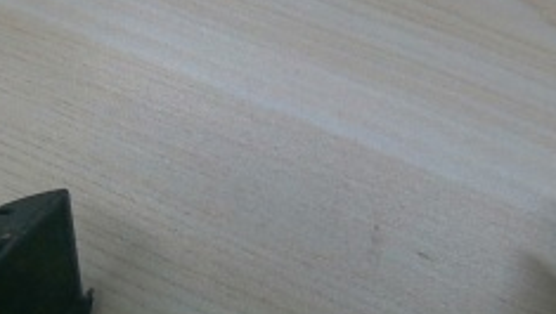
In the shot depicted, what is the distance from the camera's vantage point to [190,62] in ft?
0.410

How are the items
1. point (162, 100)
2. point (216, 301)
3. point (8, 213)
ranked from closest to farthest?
point (8, 213)
point (216, 301)
point (162, 100)

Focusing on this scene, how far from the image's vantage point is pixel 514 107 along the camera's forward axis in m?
0.118

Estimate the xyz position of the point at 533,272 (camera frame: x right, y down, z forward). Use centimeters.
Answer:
(5.0, 2.3, 10.0)

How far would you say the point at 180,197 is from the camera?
0.108 metres

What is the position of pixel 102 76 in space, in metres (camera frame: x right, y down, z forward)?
(-0.042, -0.019, 0.123)

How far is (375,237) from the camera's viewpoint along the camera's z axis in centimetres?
10.4

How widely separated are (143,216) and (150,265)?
0.011 meters

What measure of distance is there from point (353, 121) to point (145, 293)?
0.058 m

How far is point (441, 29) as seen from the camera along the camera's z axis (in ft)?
0.425

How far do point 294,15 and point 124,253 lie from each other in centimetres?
7.2

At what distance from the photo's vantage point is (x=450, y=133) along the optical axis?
11.5cm

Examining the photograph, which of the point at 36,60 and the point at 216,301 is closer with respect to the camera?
the point at 216,301

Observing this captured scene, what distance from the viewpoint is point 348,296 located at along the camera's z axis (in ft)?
0.321

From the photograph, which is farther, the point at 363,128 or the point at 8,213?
the point at 363,128

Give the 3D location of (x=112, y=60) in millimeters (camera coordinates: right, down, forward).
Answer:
(-40, -23, 125)

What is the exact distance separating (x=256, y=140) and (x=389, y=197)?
0.103 feet

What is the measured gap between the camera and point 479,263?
101 mm

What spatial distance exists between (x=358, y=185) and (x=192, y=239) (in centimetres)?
3.6

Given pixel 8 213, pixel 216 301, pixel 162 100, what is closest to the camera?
pixel 8 213

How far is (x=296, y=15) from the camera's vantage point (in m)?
0.132
